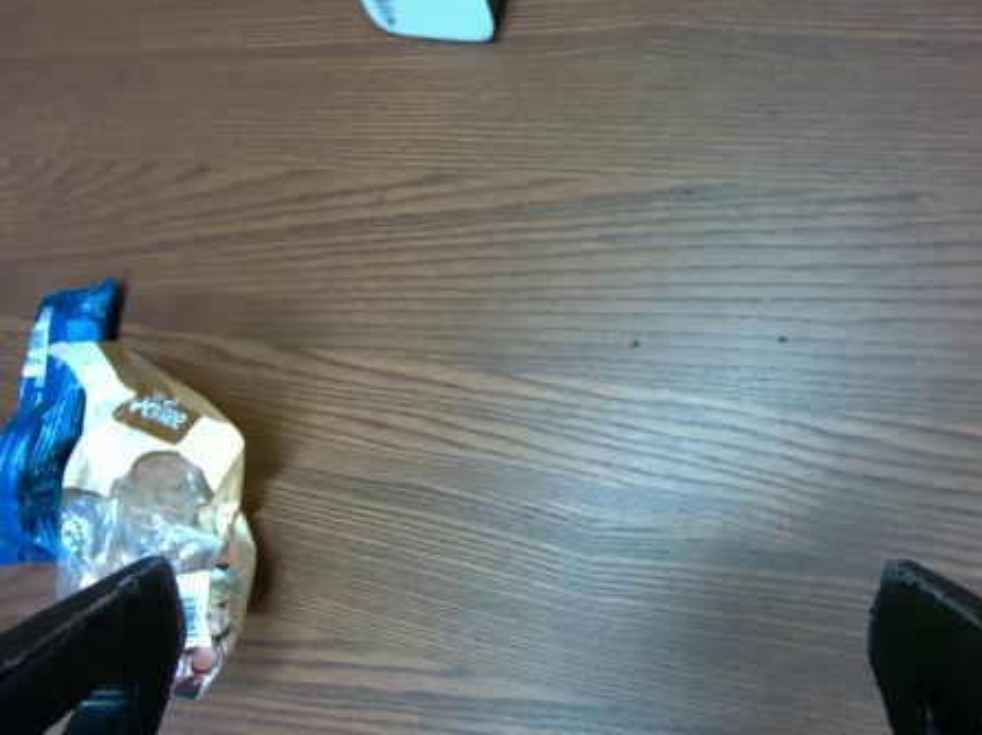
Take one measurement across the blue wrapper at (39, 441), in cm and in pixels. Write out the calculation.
Real span ≈ 18.0 cm
Endpoints: (8, 562), (80, 289)
Span in the image = sqrt((80 - 8)^2 + (562 - 289)^2) = 282 px
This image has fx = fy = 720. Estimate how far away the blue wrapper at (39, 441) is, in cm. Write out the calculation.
Distance from the camera = focal length * real span / span in the image = 720 * 18.0 / 282 = 46.0 cm
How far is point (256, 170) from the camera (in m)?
0.490
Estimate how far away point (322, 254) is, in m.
0.462
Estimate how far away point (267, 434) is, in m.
0.446
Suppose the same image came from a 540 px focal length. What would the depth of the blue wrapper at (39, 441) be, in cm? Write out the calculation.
Distance from the camera = focal length * real span / span in the image = 540 * 18.0 / 282 = 34.5 cm
